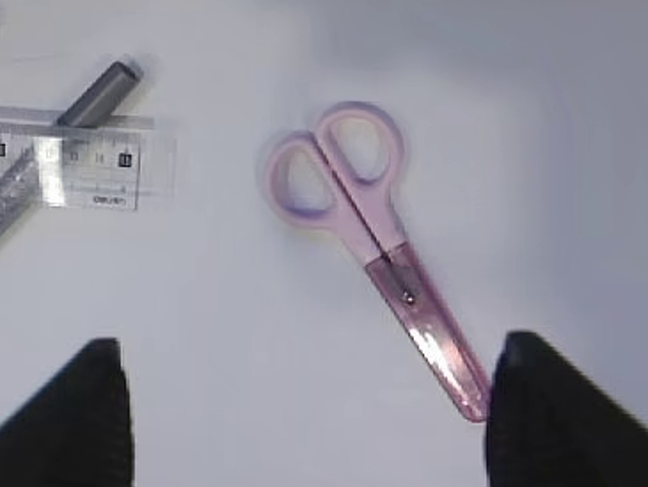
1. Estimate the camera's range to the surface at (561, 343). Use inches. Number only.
12.4
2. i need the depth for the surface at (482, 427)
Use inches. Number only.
12.8
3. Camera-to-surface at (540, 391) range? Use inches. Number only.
3.9
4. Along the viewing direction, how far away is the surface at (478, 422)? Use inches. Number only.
12.7
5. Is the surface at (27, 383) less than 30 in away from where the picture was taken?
Yes.
